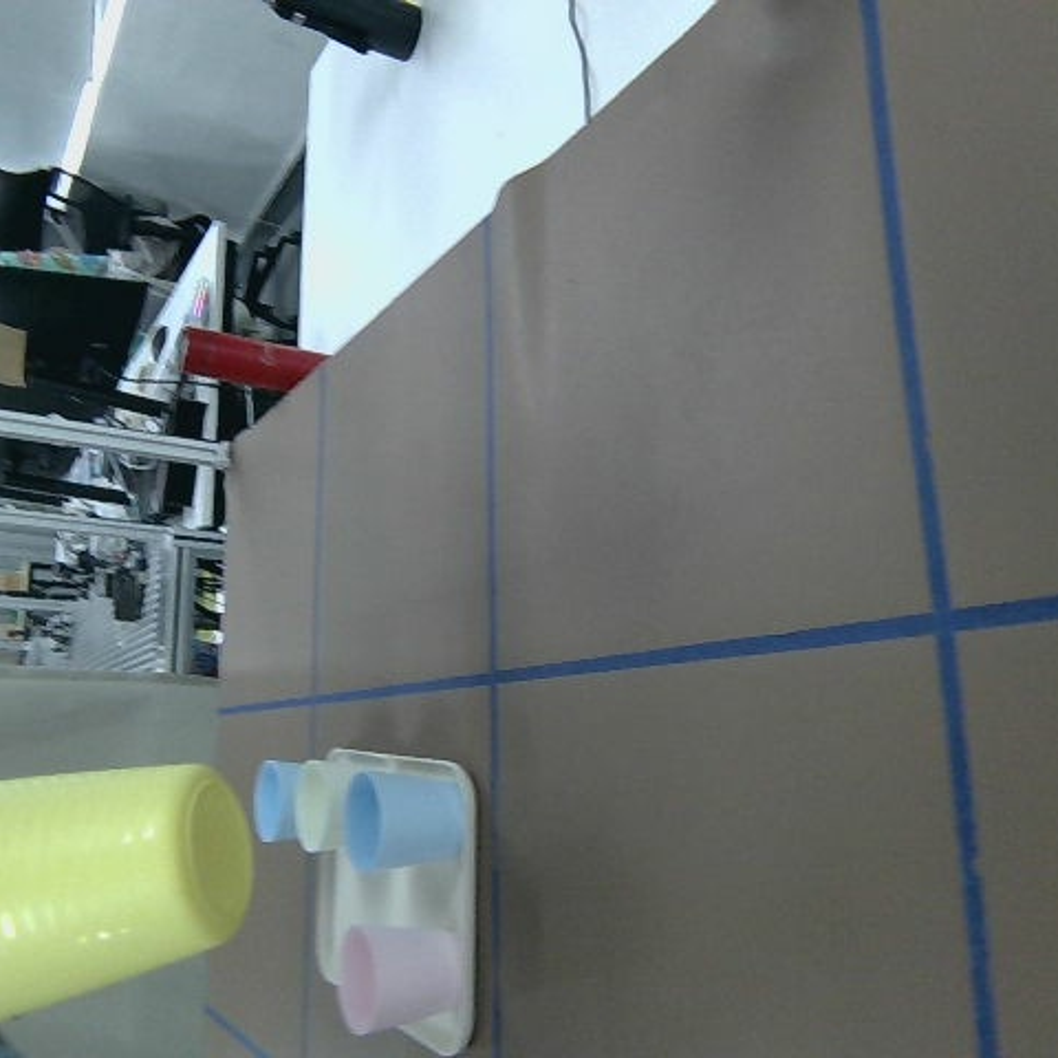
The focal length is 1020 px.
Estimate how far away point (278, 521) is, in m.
1.326
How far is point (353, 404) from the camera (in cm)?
112.6
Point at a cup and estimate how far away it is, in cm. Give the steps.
Position in the image: (400, 975)
Endpoints: (340, 980), (461, 980)
Apparent size = 461 - 340 = 121 px
Real size ~ 9.5 cm
Distance from the camera = focal length * real size / apparent size = 1020 * 9.5 / 121 = 80.1 cm
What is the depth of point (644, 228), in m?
0.681
